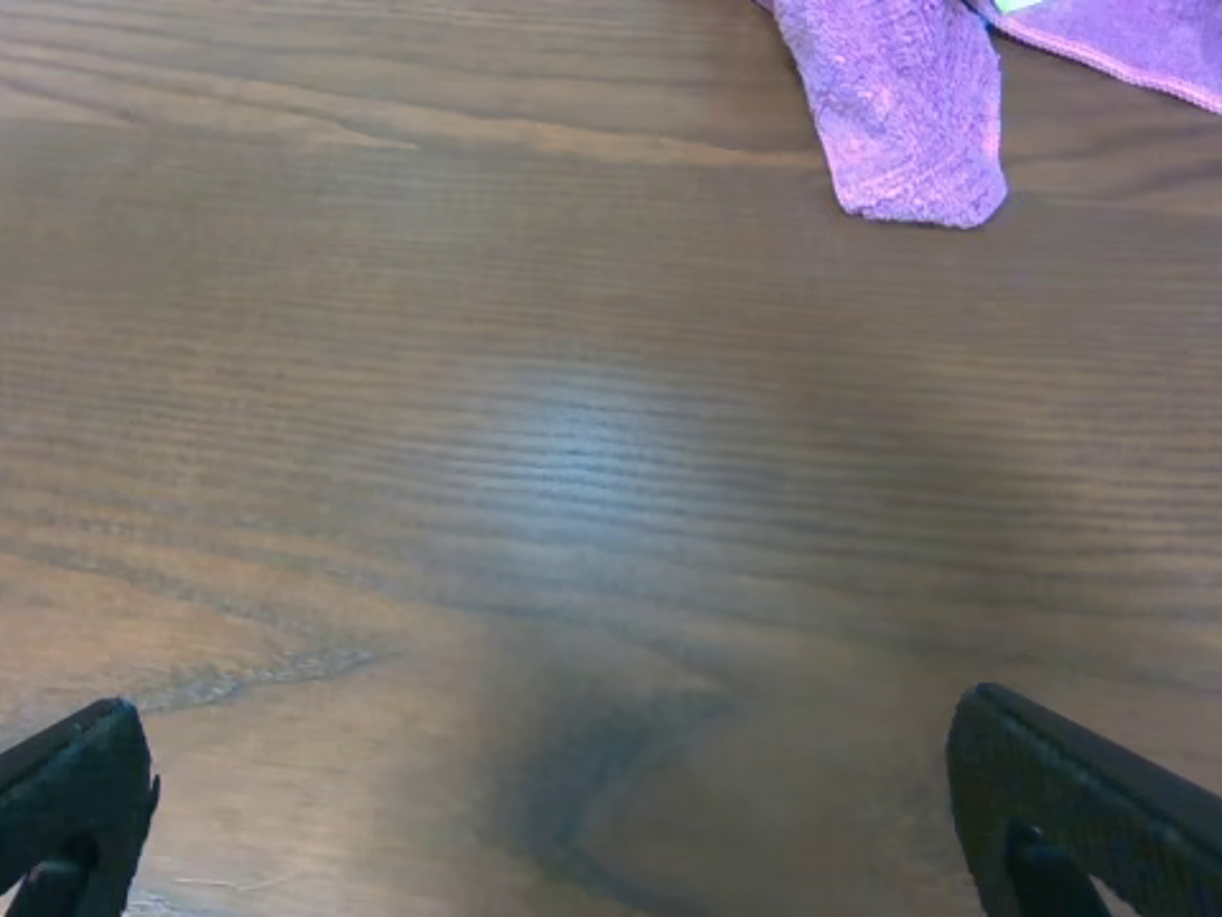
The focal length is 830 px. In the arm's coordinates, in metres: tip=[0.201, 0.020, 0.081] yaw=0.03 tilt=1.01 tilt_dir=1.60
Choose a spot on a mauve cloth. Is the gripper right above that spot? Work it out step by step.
Mauve cloth: pixel (897, 54)
Going straight down, the gripper lands at: (531, 866)
Offset right in the picture ~ 0.116 m
Offset up in the picture ~ 0.229 m
Picture right, in the arm's axes = (cos(yaw), sin(yaw)) = (cos(0.03), sin(0.03)) = (1.000, 0.030)
Picture up, in the arm's axes = (-sin(yaw), cos(yaw)) = (-0.030, 1.000)
Move = offset right * picture right + offset up * picture up = 0.116 * (1.000, 0.030) + 0.229 * (-0.030, 1.000) = (0.109, 0.232) m
New position = tip + move = (0.201, 0.020) + (0.109, 0.232) = (0.310, 0.252) m
Distance to move = sqrt(0.109**2 + 0.232**2) = 0.256 m
Lined up (within 0.02 m)? 0.256 >= 0.02, so no
